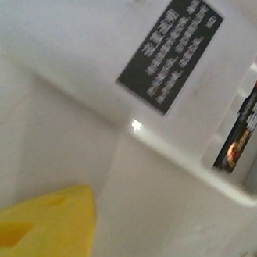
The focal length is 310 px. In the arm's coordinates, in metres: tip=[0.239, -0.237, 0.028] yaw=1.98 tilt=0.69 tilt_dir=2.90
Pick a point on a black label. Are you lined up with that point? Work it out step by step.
Black label: at (169, 47)
Where the gripper would land if it went straight down: (162, 189)
Gap right in the image ≈ -0.006 m (as if seen from straight overhead; perspective puts the point's pixel right of the landing spot)
Gap up in the image ≈ 0.045 m
Image right, in the arm's axes = (cos(yaw), sin(yaw)) = (cos(1.98), sin(1.98)) = (-0.398, 0.917)
Image up, in the arm's axes = (-sin(yaw), cos(yaw)) = (-0.917, -0.398)
Move = gap right * image right + gap up * image up = -0.006 * (-0.398, 0.917) + 0.045 * (-0.917, -0.398) = (-0.039, -0.023) m
New position = tip + move = (0.239, -0.237) + (-0.039, -0.023) = (0.200, -0.260) m
Length of the move = sqrt((-0.039)^2 + (-0.023)^2) = 0.045 m
Lined up (within 0.02 m)? 0.045 >= 0.02, so no
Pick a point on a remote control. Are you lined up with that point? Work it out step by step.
Remote control: at (73, 0)
Where the gripper would land if it went straight down: (162, 189)
Gap right in the image ≈ -0.033 m
Gap up in the image ≈ 0.056 m
Image right, in the arm's axes = (cos(yaw), sin(yaw)) = (cos(1.98), sin(1.98)) = (-0.398, 0.917)
Image up, in the arm's axes = (-sin(yaw), cos(yaw)) = (-0.917, -0.398)
Move = gap right * image right + gap up * image up = -0.033 * (-0.398, 0.917) + 0.056 * (-0.917, -0.398) = (-0.038, -0.053) m
New position = tip + move = (0.239, -0.237) + (-0.038, -0.053) = (0.201, -0.290) m
Length of the move = sqrt((-0.038)^2 + (-0.053)^2) = 0.065 m
Lined up (within 0.02 m)? 0.065 >= 0.02, so no
